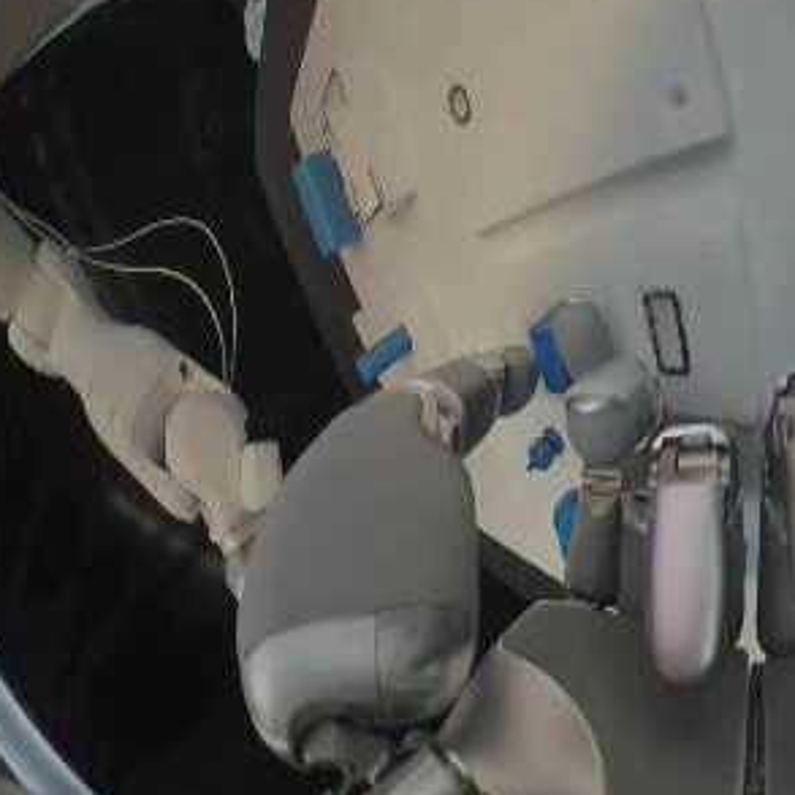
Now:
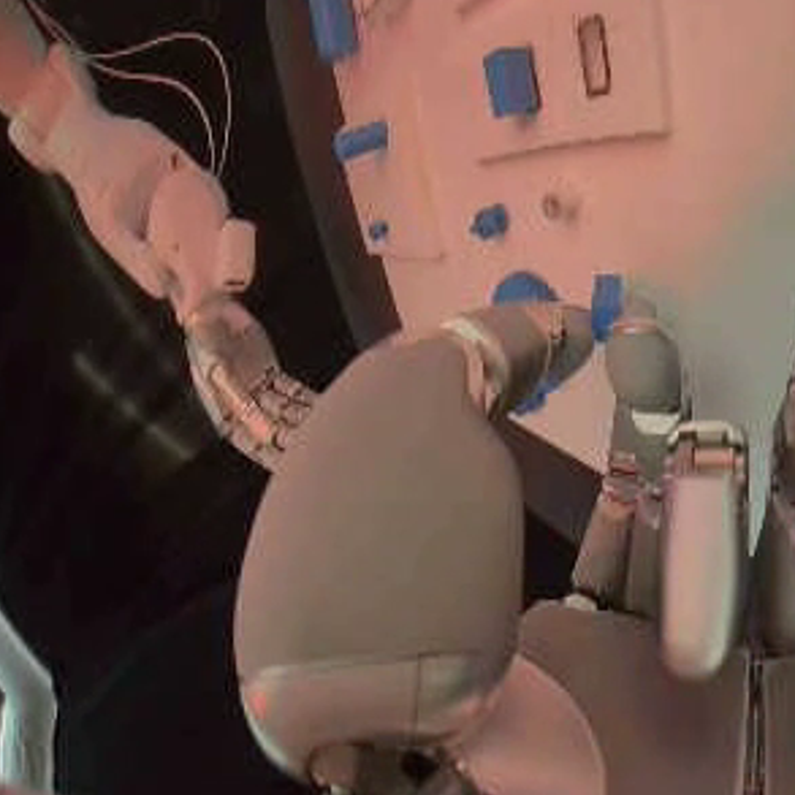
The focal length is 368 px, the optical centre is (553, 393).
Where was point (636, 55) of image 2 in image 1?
[721, 341]
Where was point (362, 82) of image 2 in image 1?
[373, 276]
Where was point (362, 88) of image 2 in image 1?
[374, 282]
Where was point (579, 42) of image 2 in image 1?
[646, 313]
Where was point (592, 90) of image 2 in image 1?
[667, 367]
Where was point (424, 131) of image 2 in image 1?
[455, 348]
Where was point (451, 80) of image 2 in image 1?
[482, 309]
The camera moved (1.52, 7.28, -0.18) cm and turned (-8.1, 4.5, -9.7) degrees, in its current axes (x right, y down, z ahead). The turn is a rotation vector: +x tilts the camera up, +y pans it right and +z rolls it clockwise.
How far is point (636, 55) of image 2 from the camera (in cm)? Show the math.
Same point in image 1: (721, 341)
Lens distortion: too large to triangulate
Estimated depth ≈ 10.2 cm
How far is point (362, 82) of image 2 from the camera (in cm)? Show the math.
Same point in image 1: (373, 276)
Lens distortion: too large to triangulate
Estimated depth ≈ 23.6 cm
